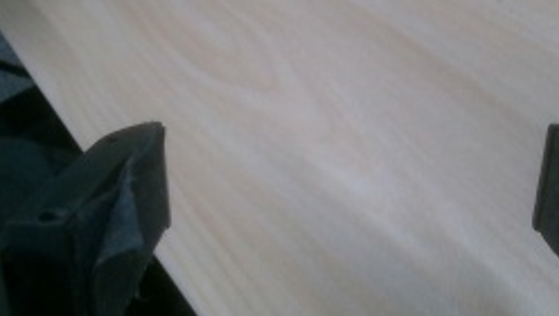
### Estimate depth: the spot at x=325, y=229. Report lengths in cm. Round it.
around 14 centimeters

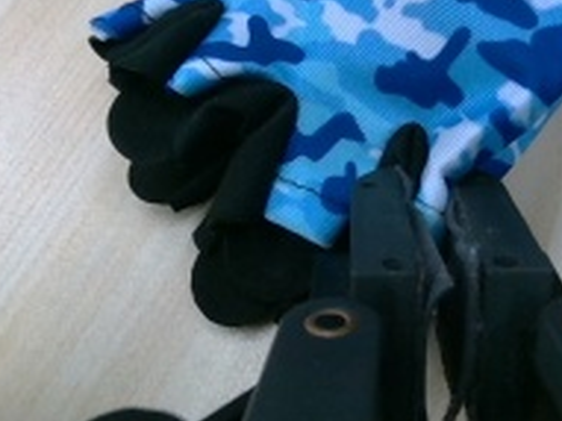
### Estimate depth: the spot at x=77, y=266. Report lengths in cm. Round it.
around 13 centimeters

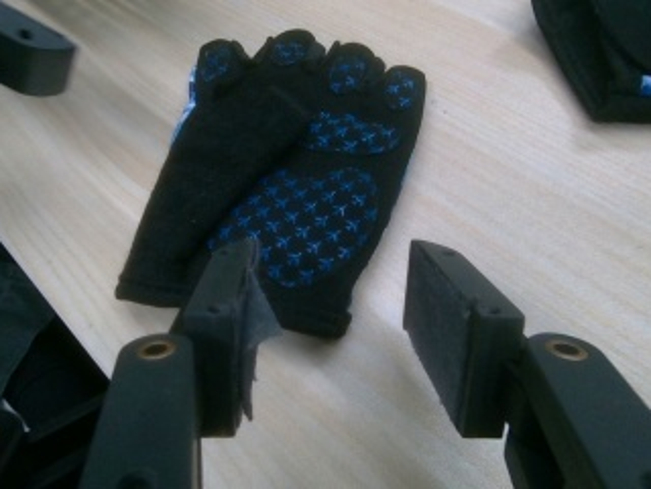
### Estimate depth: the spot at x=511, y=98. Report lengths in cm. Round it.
around 16 centimeters

